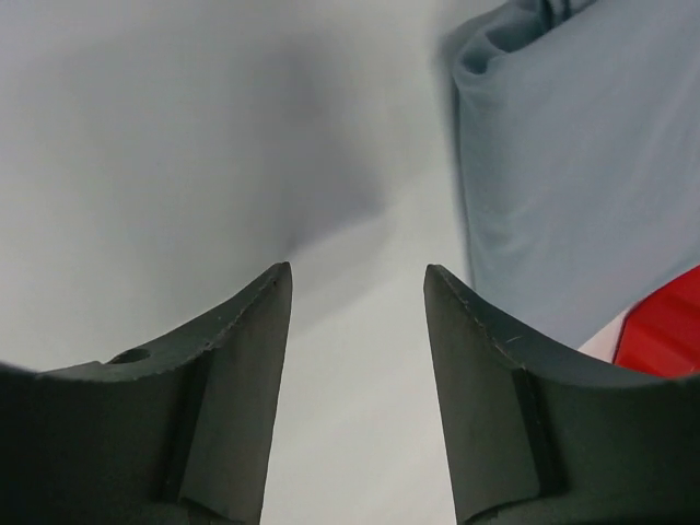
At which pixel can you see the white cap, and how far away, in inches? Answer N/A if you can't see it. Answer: N/A
